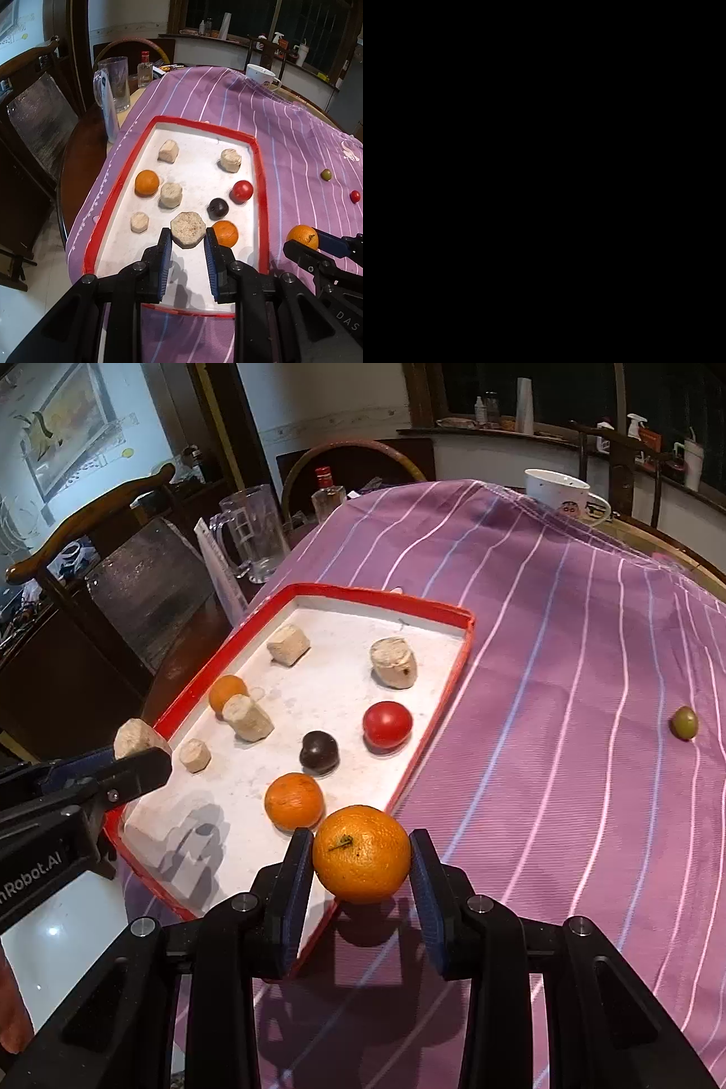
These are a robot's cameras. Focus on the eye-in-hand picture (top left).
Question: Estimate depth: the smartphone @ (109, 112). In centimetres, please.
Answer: 28.2 cm

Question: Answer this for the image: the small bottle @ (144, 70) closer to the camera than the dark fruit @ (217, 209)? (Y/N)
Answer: N

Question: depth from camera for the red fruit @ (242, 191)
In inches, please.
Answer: 9.0 in

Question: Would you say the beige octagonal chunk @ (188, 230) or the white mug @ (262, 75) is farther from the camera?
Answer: the white mug

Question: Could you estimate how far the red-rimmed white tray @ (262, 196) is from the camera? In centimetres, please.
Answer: 23.2 cm

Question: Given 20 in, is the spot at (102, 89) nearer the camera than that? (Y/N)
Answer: Y

